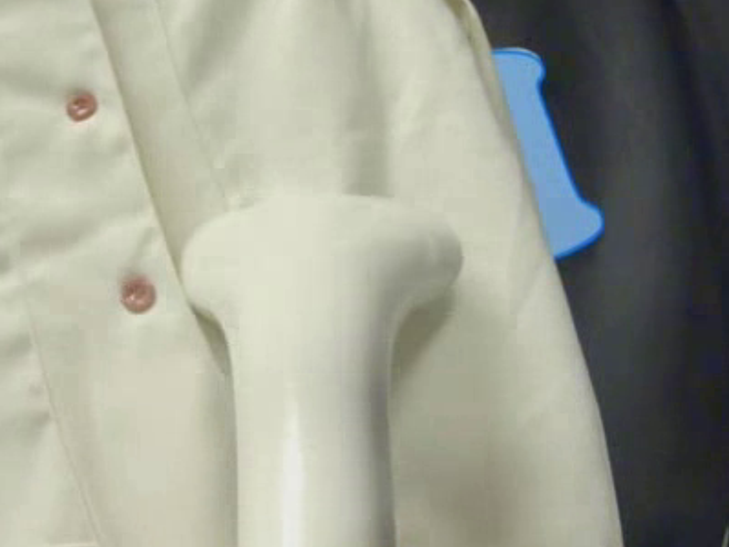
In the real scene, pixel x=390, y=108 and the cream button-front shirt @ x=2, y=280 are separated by 0.194 meters, point to point.
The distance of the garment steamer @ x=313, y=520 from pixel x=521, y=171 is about 0.214 meters.
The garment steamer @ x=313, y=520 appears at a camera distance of 0.115 meters.
